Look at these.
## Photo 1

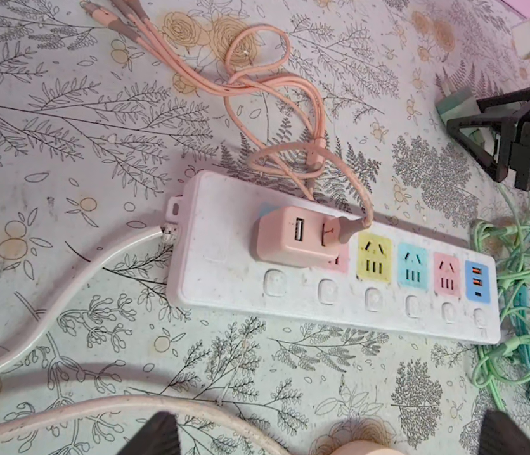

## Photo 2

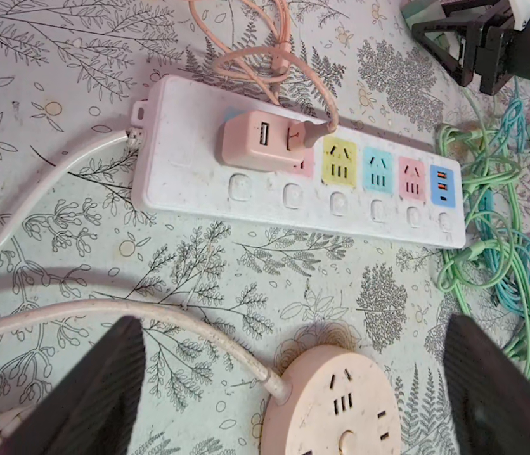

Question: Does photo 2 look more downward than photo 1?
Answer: Yes

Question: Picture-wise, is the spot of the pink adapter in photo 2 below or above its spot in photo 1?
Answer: Above

